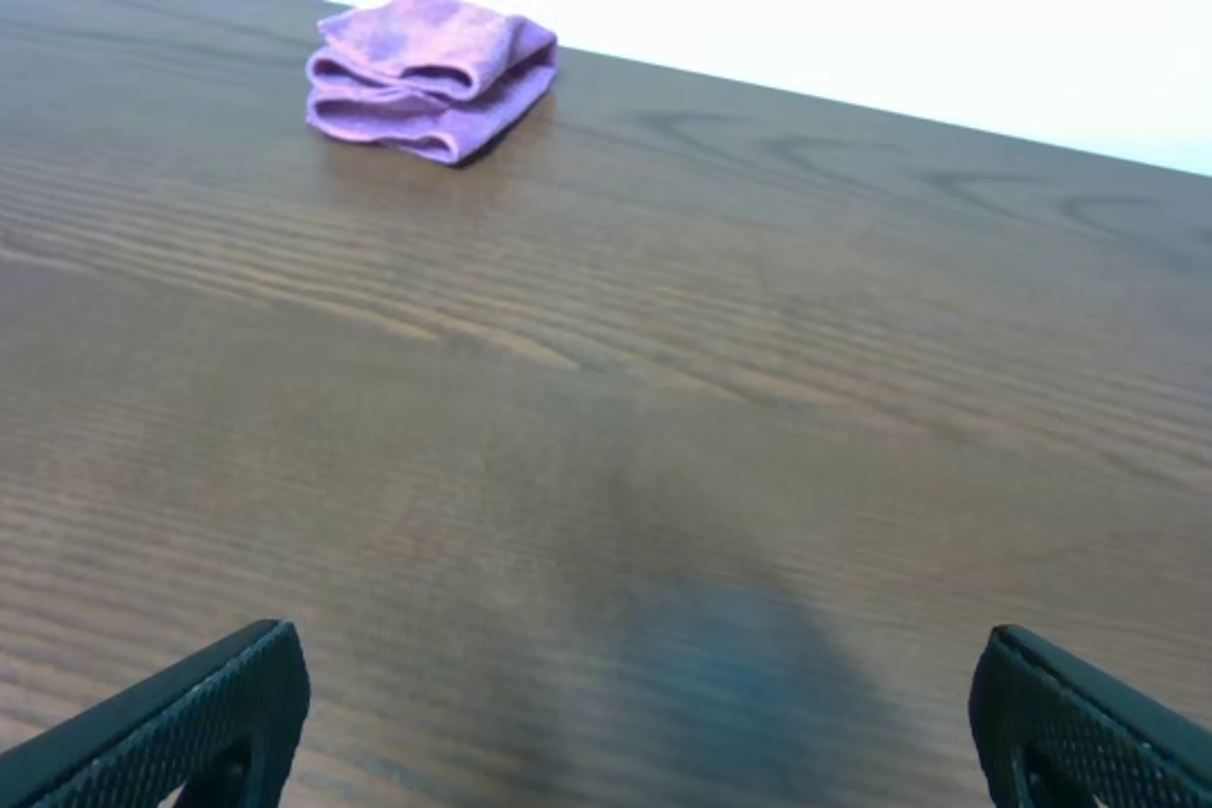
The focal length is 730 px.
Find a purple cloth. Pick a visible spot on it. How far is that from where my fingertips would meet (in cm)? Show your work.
Where the fingertips would meet: pixel (627, 663), depth ≈ 9.5 cm
Purple cloth: pixel (432, 68), depth ≈ 40.3 cm
Forward = object depth - fingertip depth = 40.3 - 9.5 = 30.8 cm
Right of the fingertips ≈ -11.2 cm
Down from the fingertips ≈ -22.1 cm
Distance = √(forward² + right² + down²) = √(30.8² + (-11.2)² + (-22.1)²) = 39.5 cm
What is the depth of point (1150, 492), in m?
0.32
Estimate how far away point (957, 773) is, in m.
0.23
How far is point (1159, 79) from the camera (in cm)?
54.4
